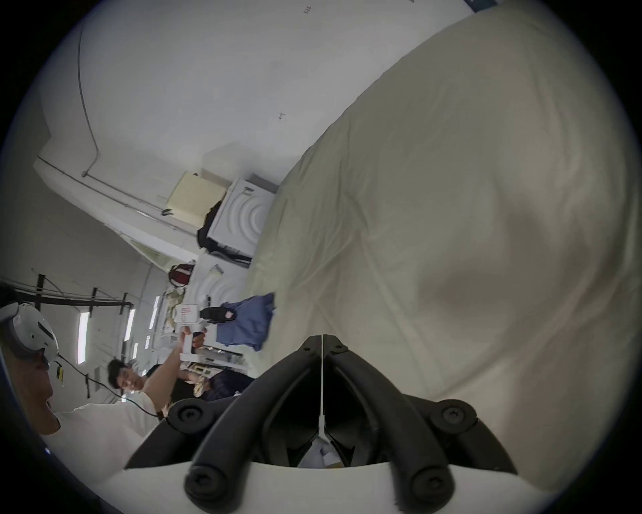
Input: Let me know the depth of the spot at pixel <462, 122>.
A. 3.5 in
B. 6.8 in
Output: B.
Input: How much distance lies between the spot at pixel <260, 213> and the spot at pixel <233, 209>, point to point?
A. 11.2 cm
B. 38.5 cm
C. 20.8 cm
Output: C.
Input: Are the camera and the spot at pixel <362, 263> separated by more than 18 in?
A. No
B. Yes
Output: A.
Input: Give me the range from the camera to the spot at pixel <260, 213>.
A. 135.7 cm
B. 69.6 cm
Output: A.
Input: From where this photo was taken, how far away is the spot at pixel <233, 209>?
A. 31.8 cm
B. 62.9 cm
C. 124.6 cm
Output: C.
